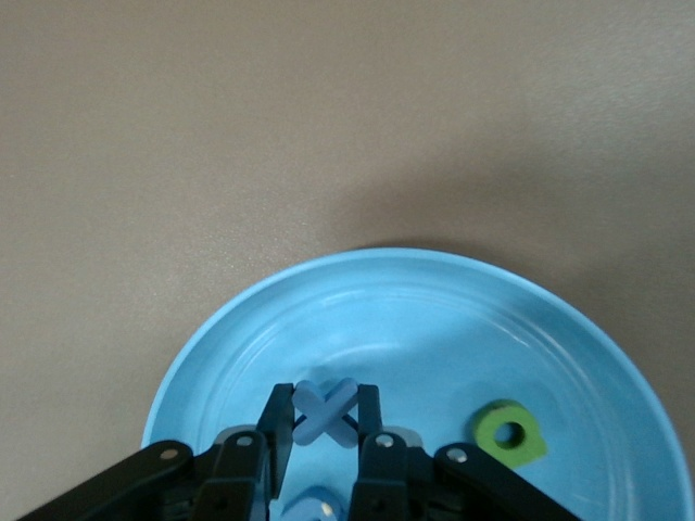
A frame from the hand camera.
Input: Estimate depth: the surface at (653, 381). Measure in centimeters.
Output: 16.2 cm.
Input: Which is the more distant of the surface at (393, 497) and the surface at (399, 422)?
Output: The surface at (399, 422).
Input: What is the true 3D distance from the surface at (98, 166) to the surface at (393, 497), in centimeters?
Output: 18.0 cm.
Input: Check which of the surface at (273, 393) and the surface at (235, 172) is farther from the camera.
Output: The surface at (235, 172).
